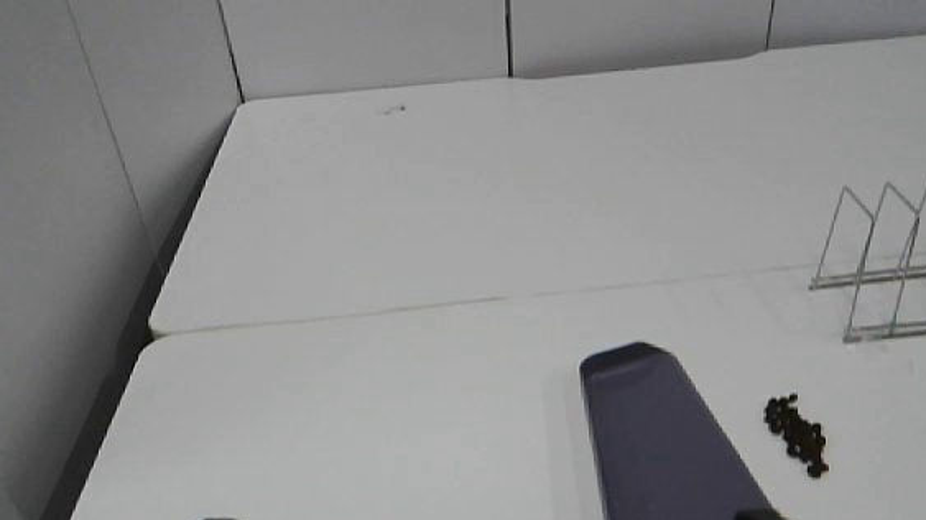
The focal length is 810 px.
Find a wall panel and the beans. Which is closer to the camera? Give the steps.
Wall panel: pixel (60, 247), depth ≈ 62.8 cm
Beans: pixel (798, 435), depth ≈ 53.8 cm
Comparison: 53.8 < 62.8
Closer to the camera: beans
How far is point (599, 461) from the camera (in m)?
0.529
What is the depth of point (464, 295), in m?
0.682
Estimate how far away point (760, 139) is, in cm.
85.9
